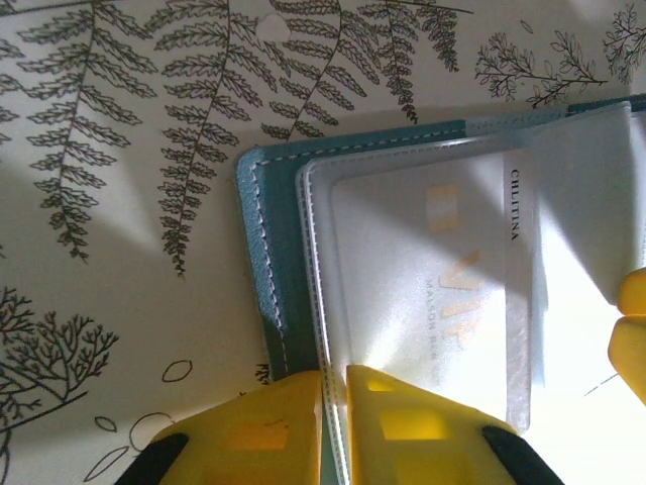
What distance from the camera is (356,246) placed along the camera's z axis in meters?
0.091

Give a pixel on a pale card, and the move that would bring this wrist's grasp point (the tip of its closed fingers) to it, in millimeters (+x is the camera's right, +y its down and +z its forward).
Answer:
(445, 294), offset (30, -21, 10)

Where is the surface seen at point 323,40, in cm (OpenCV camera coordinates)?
(-0.1, -4.5, 8.8)

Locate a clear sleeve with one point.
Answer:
(315, 253)

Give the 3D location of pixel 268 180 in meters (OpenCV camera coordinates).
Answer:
(-0.012, -0.013, 0.083)

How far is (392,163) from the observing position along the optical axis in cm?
9.3

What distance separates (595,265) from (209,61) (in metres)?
0.132

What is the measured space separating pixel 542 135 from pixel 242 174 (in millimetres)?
86

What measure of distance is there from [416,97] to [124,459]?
106mm

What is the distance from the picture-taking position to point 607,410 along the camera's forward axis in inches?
5.97

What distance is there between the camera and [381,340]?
97mm

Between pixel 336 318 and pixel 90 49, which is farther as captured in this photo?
pixel 336 318

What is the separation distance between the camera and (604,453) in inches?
6.24

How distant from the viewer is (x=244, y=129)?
0.271ft

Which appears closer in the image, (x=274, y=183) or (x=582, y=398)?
(x=274, y=183)

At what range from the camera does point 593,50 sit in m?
0.127

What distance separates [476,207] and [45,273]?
98 millimetres

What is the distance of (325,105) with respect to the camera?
9.0 centimetres

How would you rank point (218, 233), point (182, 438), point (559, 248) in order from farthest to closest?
1. point (559, 248)
2. point (218, 233)
3. point (182, 438)
